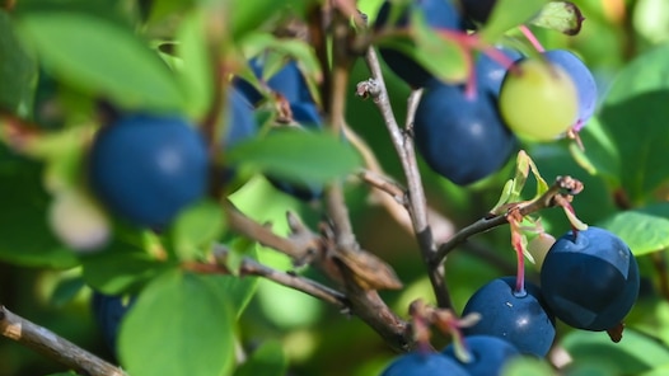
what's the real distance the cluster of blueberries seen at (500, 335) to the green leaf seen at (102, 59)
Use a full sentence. A straight line from the cluster of blueberries seen at (500, 335) to the green leaf seen at (102, 59) would be 0.058 meters long.
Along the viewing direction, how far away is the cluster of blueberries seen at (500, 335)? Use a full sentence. From the lens, the cluster of blueberries seen at (500, 335) is about 0.160 meters away.
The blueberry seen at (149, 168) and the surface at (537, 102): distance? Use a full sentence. The distance separating the blueberry seen at (149, 168) and the surface at (537, 102) is roughly 0.043 meters.
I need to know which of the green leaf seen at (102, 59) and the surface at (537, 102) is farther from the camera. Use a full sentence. In terms of distance to the camera, between the green leaf seen at (102, 59) and the surface at (537, 102) the larger belongs to the surface at (537, 102).
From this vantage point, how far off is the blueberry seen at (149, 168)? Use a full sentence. The blueberry seen at (149, 168) has a depth from the camera of 0.119 meters.
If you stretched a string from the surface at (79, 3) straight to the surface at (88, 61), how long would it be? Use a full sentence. In the real scene, the surface at (79, 3) and the surface at (88, 61) are separated by 0.008 meters, point to point.
